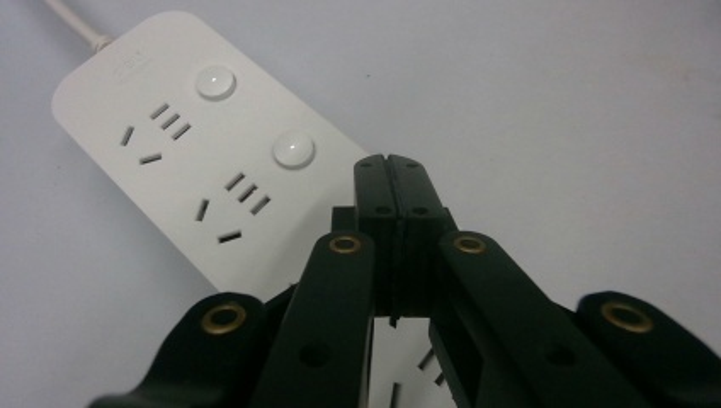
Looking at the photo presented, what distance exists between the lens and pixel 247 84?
141mm

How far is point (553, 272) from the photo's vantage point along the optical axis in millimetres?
149

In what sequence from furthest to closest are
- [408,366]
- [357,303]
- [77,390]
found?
[77,390] → [408,366] → [357,303]

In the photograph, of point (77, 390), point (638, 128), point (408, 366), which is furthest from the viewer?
point (638, 128)

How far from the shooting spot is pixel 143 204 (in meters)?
0.12

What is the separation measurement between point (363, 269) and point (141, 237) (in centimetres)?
12.3

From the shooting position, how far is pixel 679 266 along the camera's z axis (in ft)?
0.49

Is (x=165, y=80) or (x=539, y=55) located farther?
(x=539, y=55)

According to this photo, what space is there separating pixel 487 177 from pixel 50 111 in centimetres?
20.5

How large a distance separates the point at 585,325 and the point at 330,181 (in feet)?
0.28

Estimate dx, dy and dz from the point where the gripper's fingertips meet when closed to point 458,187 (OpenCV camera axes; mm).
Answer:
(33, -9, 50)

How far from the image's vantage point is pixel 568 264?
0.15 metres

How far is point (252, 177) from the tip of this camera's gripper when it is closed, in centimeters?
5.1

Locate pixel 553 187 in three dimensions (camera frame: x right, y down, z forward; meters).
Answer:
(0.085, -0.007, 0.162)

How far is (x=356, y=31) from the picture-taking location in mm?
191

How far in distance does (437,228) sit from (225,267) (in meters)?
0.07

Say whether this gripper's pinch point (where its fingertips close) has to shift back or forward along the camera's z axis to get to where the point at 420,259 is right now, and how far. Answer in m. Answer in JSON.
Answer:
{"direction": "back", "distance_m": 0.026}

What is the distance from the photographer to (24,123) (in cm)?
17.0

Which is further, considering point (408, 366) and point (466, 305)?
point (408, 366)

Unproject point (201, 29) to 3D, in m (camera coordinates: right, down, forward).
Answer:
(-0.065, -0.071, 0.149)

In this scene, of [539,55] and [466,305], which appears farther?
[539,55]

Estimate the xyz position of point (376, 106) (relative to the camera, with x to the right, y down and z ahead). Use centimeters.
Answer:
(0.8, -4.7, 17.6)

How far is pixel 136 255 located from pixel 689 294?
0.732 feet

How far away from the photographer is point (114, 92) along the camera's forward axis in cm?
13.8

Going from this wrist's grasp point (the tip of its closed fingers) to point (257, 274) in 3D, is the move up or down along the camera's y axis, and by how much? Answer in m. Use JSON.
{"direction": "down", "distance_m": 0.020}

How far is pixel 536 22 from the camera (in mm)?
193

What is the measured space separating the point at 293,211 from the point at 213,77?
62mm
